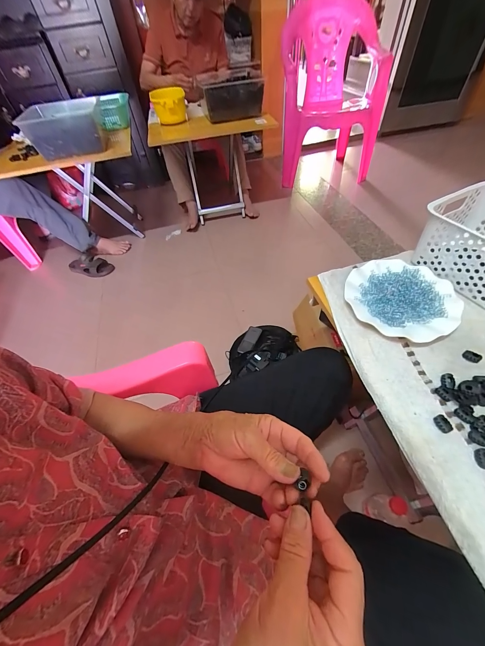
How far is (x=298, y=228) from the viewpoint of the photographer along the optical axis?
1.802 metres

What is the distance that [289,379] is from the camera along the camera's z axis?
0.492m

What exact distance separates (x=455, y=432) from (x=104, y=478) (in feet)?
1.408

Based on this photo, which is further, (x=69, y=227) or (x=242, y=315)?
(x=242, y=315)

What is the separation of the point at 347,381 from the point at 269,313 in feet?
4.428

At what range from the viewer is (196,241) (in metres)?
1.686

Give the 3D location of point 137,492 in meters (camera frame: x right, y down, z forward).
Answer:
(-0.109, 0.177, 0.270)

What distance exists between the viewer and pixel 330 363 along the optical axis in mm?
488

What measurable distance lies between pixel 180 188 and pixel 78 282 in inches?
36.94

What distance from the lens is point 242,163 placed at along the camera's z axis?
1892 millimetres

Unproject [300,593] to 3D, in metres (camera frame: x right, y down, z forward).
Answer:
(0.039, 0.184, 0.177)

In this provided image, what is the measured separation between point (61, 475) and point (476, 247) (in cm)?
63.8

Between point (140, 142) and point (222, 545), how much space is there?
8.279 ft

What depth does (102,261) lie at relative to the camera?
150.0 centimetres

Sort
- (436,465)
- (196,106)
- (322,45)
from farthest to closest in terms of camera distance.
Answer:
(322,45), (196,106), (436,465)

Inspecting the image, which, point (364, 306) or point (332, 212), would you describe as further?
point (332, 212)

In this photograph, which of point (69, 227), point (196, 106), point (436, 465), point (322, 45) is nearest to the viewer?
point (436, 465)

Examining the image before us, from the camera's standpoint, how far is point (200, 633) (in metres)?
0.268

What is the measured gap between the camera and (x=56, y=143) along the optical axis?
1.120m

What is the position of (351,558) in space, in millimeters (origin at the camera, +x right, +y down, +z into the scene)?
(80, 172, 190)

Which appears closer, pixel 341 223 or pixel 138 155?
pixel 341 223

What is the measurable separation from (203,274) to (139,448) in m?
1.544

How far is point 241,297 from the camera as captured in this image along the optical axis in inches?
71.92
